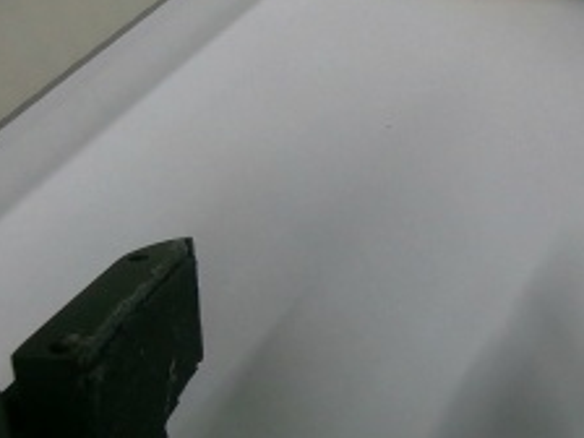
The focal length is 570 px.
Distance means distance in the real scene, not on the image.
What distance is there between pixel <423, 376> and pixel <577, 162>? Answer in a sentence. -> It comes to 2.7 inches.
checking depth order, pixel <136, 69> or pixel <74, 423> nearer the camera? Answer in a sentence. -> Pixel <74, 423> is closer.
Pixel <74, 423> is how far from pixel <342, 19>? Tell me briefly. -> Roughly 5.2 inches.
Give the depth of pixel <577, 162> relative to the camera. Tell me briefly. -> Maybe 5.4 inches.
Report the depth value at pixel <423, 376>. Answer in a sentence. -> That's 4.6 inches.
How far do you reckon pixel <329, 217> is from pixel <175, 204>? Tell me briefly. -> Straight line: 1.5 inches.
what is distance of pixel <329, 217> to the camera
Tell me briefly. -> Approximately 5.4 inches.
